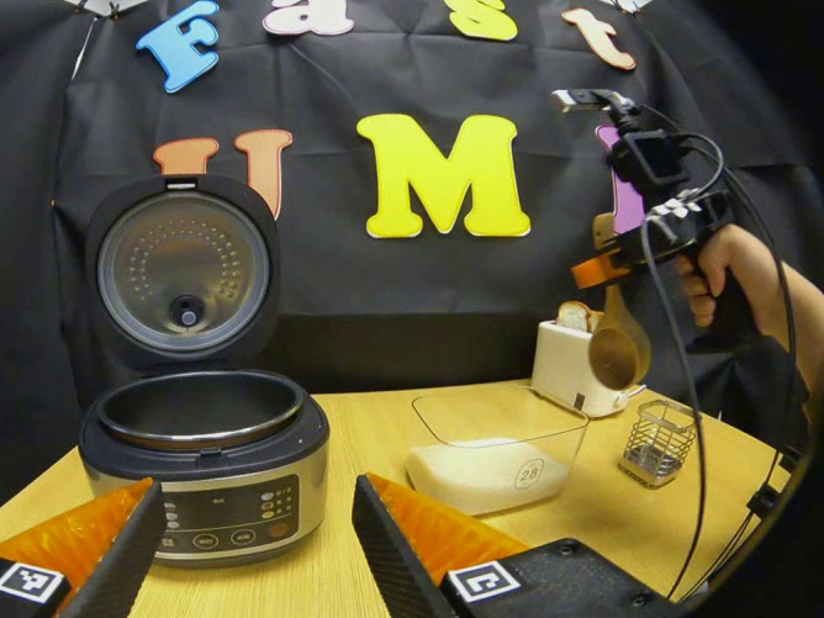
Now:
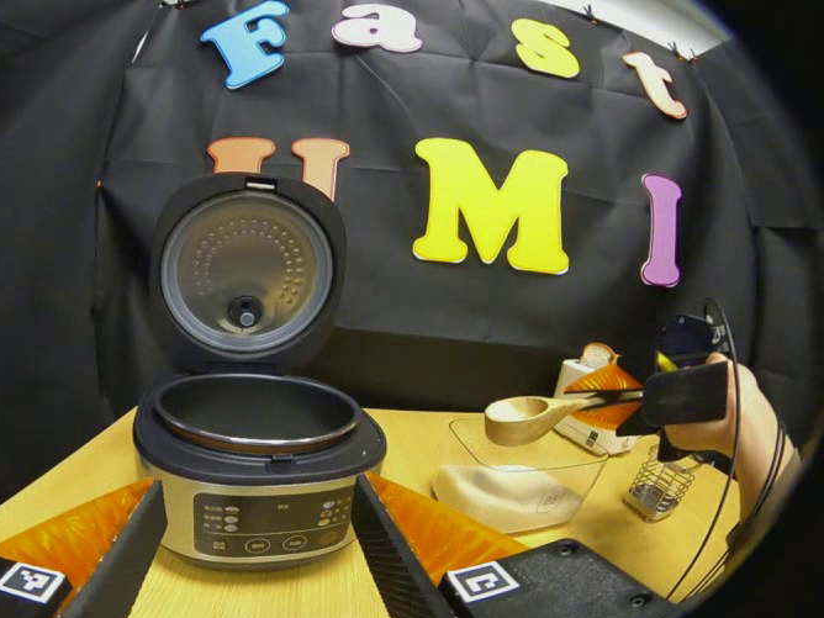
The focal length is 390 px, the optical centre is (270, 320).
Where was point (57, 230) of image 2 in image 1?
[18, 252]
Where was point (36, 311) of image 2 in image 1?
[8, 333]
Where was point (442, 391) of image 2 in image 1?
[415, 368]
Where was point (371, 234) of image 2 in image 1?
[323, 219]
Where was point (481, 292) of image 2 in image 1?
[442, 263]
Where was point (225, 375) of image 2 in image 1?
[171, 376]
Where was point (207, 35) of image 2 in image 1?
[142, 42]
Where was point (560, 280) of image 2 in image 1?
[523, 242]
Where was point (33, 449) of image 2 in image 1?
[27, 468]
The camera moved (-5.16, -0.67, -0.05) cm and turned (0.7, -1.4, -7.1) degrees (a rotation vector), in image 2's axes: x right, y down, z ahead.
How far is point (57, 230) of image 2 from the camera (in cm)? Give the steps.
Same point in image 1: (18, 252)
Lens distortion: too large to triangulate
Estimated depth ≈ 73.2 cm
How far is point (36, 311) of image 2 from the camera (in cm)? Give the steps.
Same point in image 1: (8, 333)
Lens distortion: too large to triangulate
Estimated depth ≈ 71.6 cm
